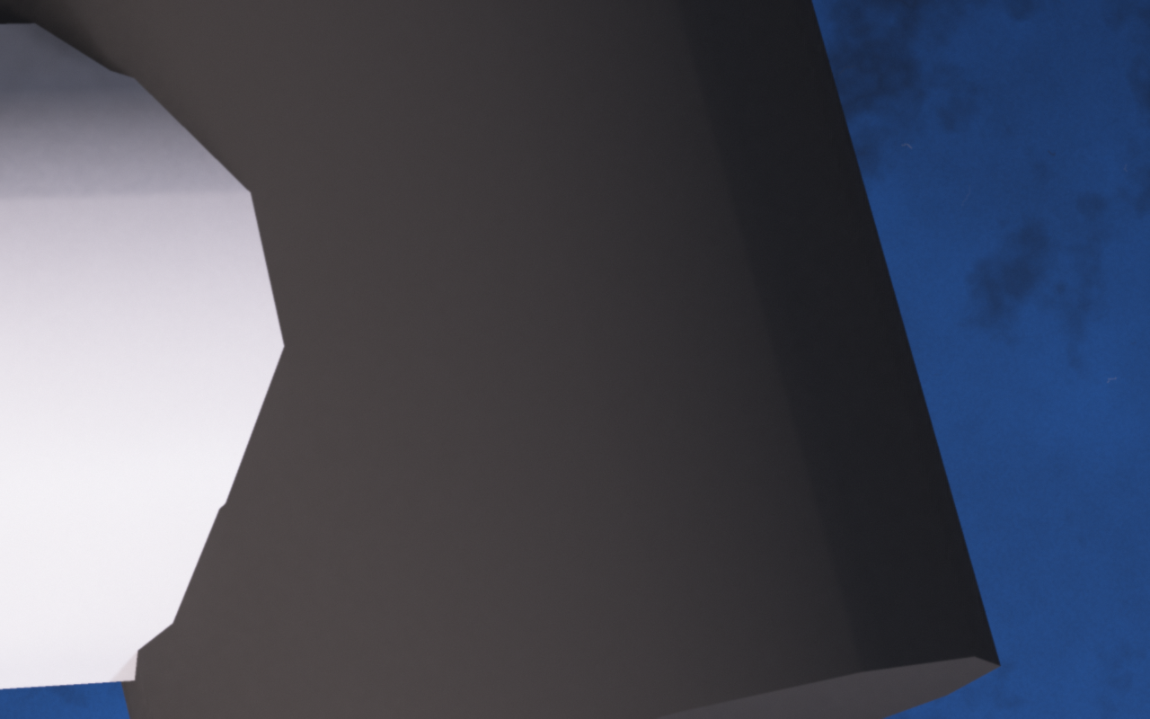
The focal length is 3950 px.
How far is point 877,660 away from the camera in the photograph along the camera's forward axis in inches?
18.13

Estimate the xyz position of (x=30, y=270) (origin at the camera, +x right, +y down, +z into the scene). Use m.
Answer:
(-0.063, -0.010, 0.454)

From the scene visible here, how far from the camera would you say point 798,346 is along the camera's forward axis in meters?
0.469

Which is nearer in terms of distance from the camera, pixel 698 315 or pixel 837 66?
pixel 698 315

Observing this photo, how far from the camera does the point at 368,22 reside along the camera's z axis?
18.19 inches

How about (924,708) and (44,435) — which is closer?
(44,435)

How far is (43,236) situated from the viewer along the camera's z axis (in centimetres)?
45.5

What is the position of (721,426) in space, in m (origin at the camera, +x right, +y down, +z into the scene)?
(0.017, 0.008, 0.459)

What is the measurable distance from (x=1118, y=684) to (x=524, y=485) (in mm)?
451

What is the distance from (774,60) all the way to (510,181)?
0.146 ft

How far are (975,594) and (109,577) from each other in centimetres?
11.0

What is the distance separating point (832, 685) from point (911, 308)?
43.8 cm

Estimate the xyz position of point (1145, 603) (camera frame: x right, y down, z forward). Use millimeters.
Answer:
(128, 55, 884)

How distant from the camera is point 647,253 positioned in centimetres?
46.1

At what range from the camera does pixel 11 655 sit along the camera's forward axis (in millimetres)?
474

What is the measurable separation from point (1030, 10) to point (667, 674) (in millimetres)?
486

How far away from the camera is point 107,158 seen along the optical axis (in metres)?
0.462

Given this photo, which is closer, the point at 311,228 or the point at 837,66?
the point at 311,228

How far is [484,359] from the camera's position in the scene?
0.454m

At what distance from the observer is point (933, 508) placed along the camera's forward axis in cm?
48.1

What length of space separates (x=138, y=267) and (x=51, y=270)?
10mm
